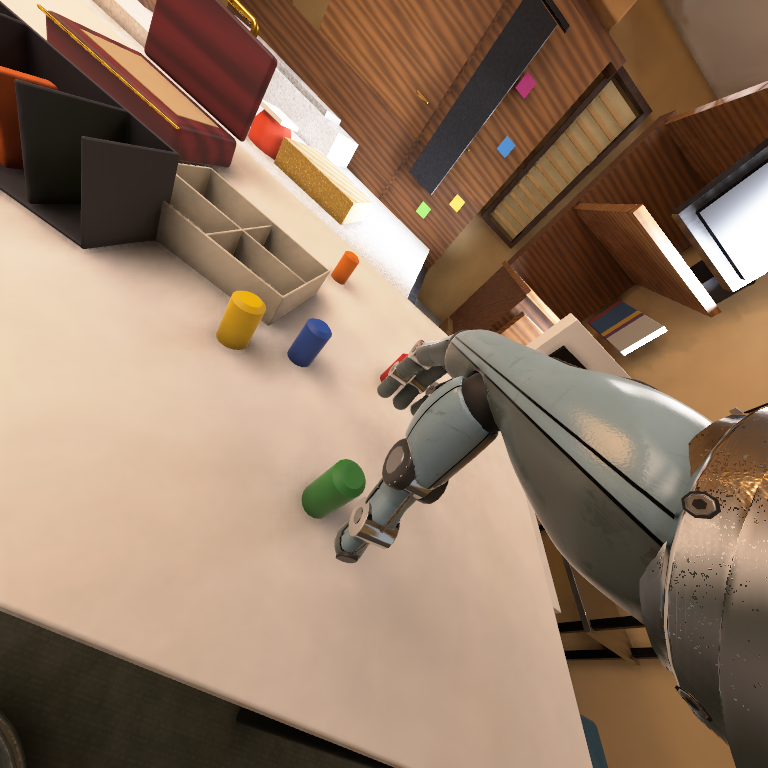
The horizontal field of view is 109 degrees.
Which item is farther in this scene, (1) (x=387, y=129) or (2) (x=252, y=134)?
(1) (x=387, y=129)

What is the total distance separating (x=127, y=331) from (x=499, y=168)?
2.980 m

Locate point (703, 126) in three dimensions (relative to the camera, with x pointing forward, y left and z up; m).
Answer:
(1.629, -1.920, 1.548)

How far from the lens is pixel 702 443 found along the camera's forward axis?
48mm

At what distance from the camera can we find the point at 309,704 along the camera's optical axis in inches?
6.19

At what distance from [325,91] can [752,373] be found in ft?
11.349

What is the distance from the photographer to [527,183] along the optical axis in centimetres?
245.5

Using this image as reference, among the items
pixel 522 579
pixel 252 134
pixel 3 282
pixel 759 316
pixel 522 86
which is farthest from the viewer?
pixel 522 86

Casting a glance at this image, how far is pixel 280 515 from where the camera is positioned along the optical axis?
0.207 metres

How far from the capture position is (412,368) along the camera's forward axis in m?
0.215

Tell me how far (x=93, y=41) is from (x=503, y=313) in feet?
6.558

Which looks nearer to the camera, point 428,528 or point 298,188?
point 428,528

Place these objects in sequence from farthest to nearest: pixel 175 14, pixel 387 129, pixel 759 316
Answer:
pixel 387 129 → pixel 759 316 → pixel 175 14

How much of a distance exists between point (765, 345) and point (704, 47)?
2.119 metres

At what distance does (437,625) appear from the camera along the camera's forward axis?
234 mm

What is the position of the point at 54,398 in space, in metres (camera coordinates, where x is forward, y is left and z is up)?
(0.165, 0.201, -0.009)

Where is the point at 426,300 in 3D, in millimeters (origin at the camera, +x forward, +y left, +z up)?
(3259, -511, 1004)

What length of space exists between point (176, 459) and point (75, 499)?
0.156 feet

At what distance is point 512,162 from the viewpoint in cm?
225.5

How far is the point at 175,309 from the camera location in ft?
0.836

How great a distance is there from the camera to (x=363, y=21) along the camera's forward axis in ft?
6.564

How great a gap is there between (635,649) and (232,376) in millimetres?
1817

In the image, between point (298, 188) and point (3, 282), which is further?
point (298, 188)
